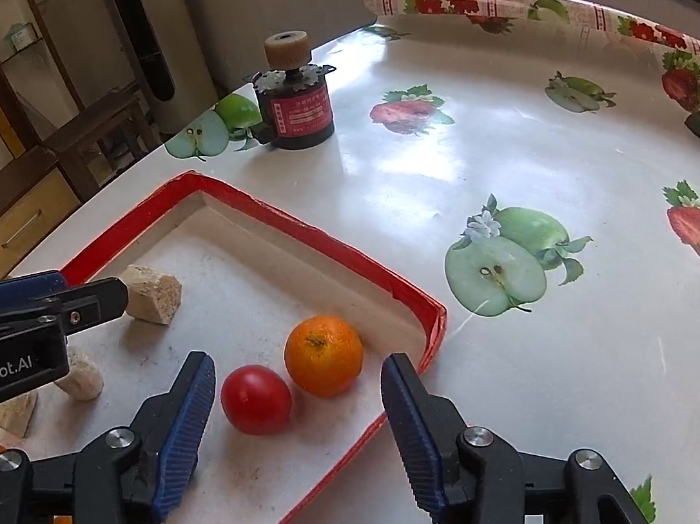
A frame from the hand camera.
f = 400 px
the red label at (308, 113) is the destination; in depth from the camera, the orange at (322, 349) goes farther
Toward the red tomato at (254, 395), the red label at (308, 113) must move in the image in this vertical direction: down.
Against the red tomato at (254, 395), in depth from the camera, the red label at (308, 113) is farther.
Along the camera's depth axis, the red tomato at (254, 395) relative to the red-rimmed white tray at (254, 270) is closer.
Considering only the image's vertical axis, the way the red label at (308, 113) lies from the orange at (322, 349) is up.
